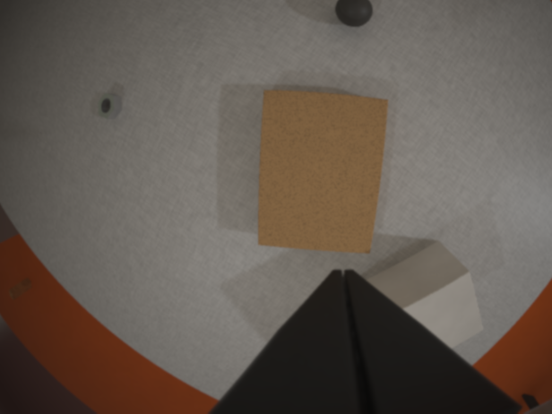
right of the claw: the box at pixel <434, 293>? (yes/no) yes
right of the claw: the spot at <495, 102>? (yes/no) yes
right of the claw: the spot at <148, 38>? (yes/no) no
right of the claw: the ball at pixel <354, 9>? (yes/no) yes
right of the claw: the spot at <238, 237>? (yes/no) no
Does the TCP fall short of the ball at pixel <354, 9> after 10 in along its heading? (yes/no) no
